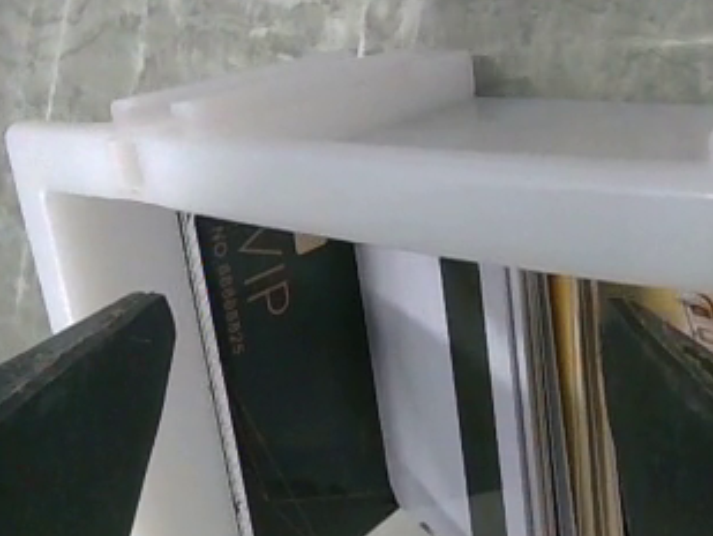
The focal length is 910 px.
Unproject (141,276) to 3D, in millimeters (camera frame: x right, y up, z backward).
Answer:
(-38, -1, -165)

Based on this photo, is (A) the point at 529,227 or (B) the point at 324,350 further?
(B) the point at 324,350

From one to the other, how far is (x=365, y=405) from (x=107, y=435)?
79mm

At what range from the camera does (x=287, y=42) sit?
0.211 meters

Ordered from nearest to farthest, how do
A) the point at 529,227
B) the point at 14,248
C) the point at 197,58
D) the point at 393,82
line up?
1. the point at 529,227
2. the point at 393,82
3. the point at 197,58
4. the point at 14,248

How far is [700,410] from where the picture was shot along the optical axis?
0.315 ft

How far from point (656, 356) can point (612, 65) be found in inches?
2.51

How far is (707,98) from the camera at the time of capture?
0.147m

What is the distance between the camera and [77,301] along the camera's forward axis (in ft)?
0.526

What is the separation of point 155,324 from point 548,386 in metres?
0.066

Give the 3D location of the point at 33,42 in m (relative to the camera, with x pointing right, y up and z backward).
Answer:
(-0.102, 0.071, -0.289)

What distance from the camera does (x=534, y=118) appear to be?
0.485ft

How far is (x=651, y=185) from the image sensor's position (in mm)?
91

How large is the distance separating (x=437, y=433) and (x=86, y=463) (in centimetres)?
8.0

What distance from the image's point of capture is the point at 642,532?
0.400 ft

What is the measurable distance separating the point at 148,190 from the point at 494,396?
68 millimetres

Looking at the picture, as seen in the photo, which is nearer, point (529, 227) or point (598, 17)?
point (529, 227)

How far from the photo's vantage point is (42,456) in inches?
4.12

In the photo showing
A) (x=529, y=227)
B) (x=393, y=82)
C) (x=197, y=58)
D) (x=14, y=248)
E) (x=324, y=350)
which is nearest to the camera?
(x=529, y=227)

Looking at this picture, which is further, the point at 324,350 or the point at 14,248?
the point at 14,248

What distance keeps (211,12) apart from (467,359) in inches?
4.59

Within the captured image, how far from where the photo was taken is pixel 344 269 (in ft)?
0.603

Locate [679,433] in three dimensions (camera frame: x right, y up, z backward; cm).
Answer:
(3.7, -1.9, -10.4)
